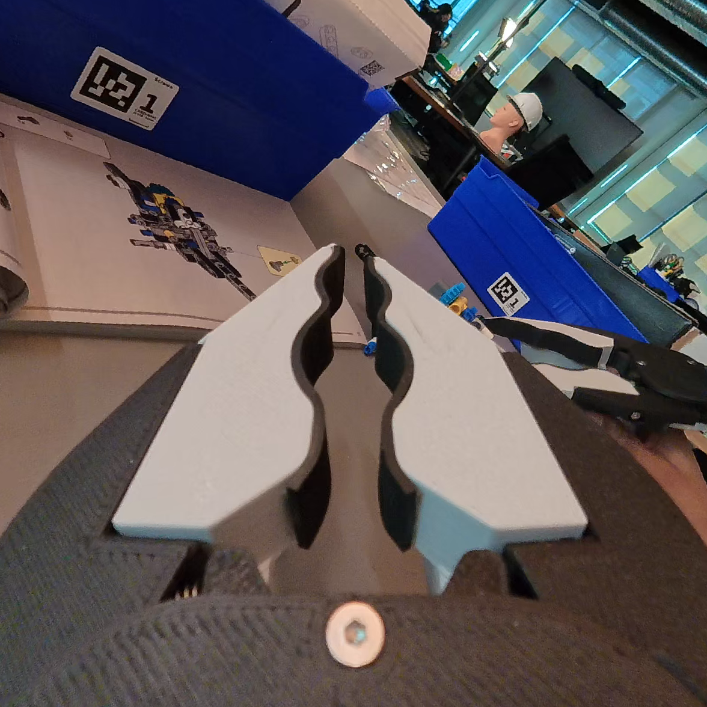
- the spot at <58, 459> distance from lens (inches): 5.5
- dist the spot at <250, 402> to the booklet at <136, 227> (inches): 6.4
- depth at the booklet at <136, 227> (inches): 8.4
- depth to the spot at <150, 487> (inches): 2.8
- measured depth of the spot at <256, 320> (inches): 4.1
